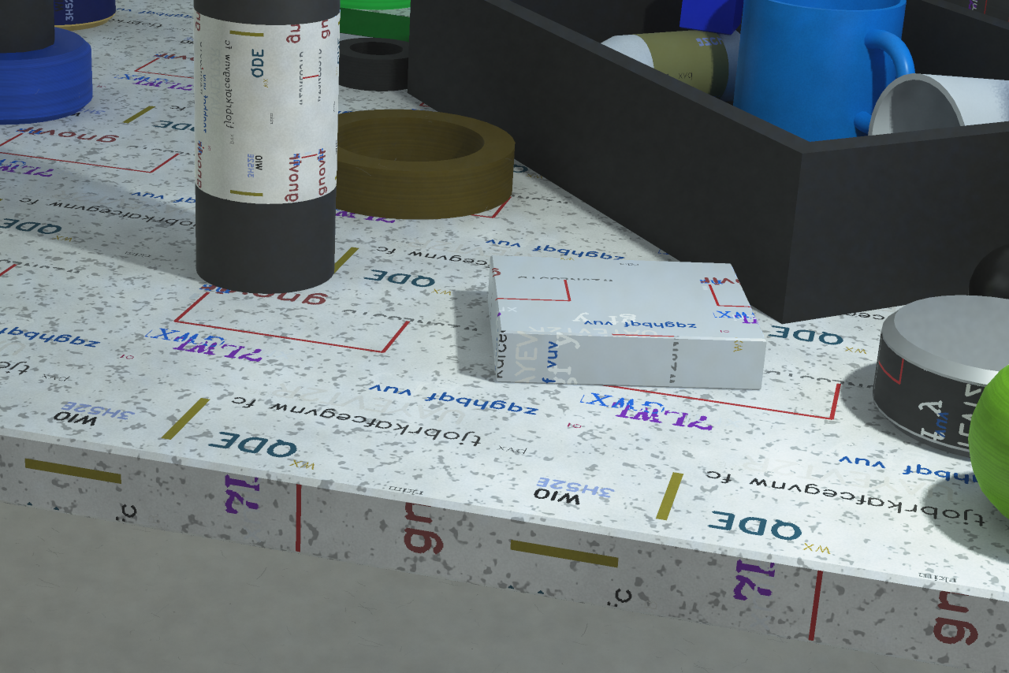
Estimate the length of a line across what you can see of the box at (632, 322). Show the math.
Actual size ≈ 10.5 cm
Opposite edges: (489, 318), (759, 326)
Apparent size = √((759 − 489)² + (326 − 318)²) = 270 px
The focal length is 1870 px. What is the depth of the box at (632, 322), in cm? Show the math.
Distance = focal length × actual size / apparent size = 1870 × 10.5 / 270 = 72.7 cm
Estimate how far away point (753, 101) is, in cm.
102.4
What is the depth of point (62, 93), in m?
1.00
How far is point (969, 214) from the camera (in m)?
0.82
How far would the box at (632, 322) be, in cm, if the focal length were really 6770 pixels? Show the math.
Distance = focal length × actual size / apparent size = 6770 × 10.5 / 270 = 263.3 cm
